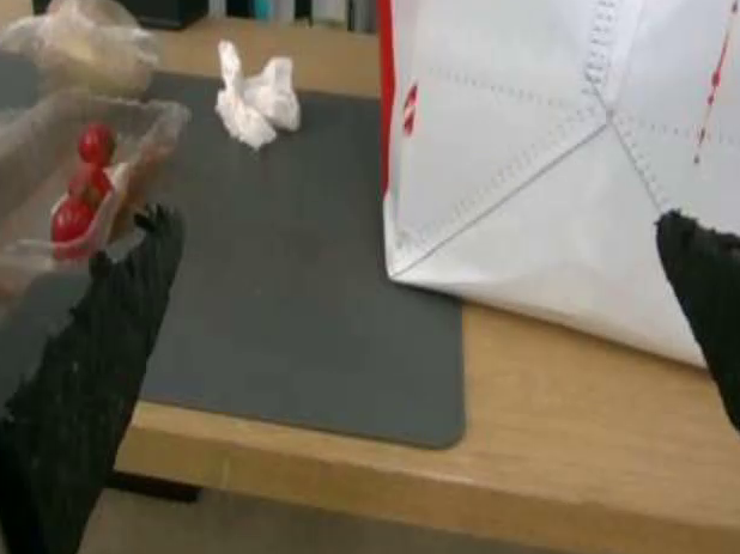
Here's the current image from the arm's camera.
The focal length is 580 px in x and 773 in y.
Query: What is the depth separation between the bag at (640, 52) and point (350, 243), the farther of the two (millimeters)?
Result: around 115 millimetres
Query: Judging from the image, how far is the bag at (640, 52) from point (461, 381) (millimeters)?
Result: around 143 millimetres
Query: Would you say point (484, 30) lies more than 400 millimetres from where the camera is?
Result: no
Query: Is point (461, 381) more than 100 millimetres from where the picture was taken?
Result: yes
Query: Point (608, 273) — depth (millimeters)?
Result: around 294 millimetres
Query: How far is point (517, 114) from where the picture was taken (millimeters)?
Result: around 289 millimetres
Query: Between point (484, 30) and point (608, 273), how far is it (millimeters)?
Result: around 112 millimetres
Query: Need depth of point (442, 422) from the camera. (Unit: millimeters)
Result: around 268 millimetres
